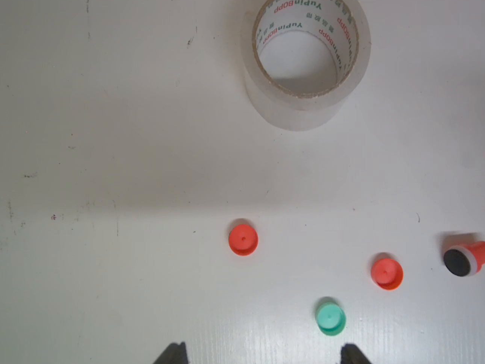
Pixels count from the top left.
Would sliding the small green cap @ (330, 314) a little rightward in the image bring it nearer to the red cap @ (243, 236)?
No
Which of the red cap @ (243, 236) or the small green cap @ (330, 314) has the larger y coordinate if y increases upward in the image?
The red cap
If the image is rotated 180 degrees, which side of the red cap @ (243, 236) does the small green cap @ (330, 314) end up on: left or right?
Left
